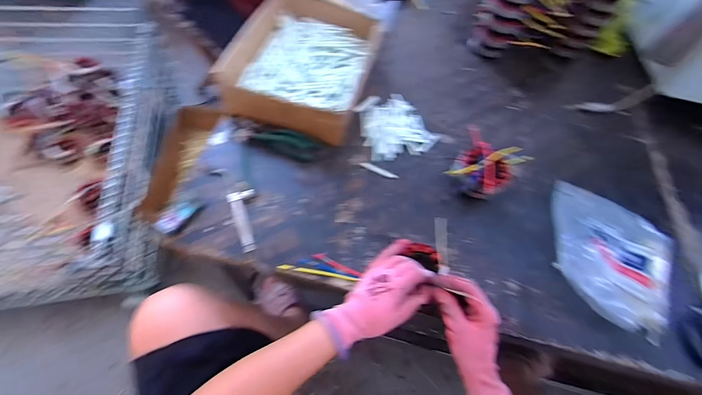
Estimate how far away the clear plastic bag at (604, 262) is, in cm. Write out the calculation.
Opposite edges: (556, 181), (658, 345)
Real span across the view ~ 32.9 cm
Span in the image = sqrt((658 - 556)**2 + (345 - 181)**2) = 193 px
Focal length ~ 310 px
Depth = focal length * real span / span in the image = 310 * 32.9 / 193 = 52.8 cm
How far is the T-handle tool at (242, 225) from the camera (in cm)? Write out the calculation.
Opposite edges: (237, 191), (245, 253)
Real span across the view ~ 9.9 cm
Span in the image = sqrt((245 - 237)**2 + (253 - 191)**2) = 63 px
Depth = focal length * real span / span in the image = 310 * 9.9 / 63 = 48.7 cm
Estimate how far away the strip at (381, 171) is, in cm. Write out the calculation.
Opposite edges: (360, 162), (397, 178)
Real span across the view ~ 7.5 cm
Span in the image = sqrt((397 - 360)**2 + (178 - 162)**2) = 40 px
Depth = focal length * real span / span in the image = 310 * 7.5 / 40 = 58.1 cm
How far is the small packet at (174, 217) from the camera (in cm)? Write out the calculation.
Opposite edges: (159, 231), (191, 202)
Real span across the view ~ 6.7 cm
Span in the image = sqrt((191 - 159)**2 + (231 - 202)**2) = 43 px
Depth = focal length * real span / span in the image = 310 * 6.7 / 43 = 48.3 cm
